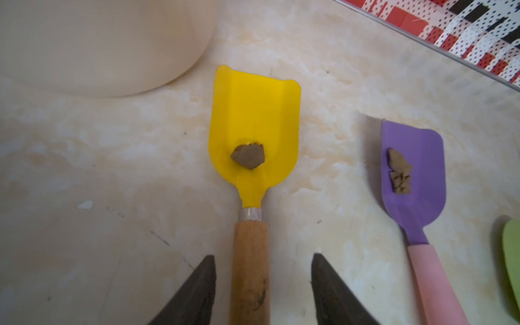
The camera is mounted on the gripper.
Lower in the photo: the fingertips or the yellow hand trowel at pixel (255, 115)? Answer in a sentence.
In the photo, the fingertips appear lower than the yellow hand trowel at pixel (255, 115).

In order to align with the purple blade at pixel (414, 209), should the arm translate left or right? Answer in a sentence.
Compared with the jaws, the purple blade at pixel (414, 209) is off to the right.

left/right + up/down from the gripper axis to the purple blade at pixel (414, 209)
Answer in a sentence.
The alignment correction needed for the purple blade at pixel (414, 209) in the gripper's frame is 13.4 centimetres right and 2.0 centimetres down.

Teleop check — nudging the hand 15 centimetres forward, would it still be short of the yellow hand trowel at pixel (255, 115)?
no

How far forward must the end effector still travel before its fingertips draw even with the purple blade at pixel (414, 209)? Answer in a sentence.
The remaining forward travel before the fingers are even with the purple blade at pixel (414, 209) is 6.3 centimetres.

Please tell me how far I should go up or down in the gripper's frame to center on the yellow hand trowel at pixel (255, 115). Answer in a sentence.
The up/down offset of the yellow hand trowel at pixel (255, 115) from the tool axis, in the gripper's own frame, is 5.2 centimetres up.

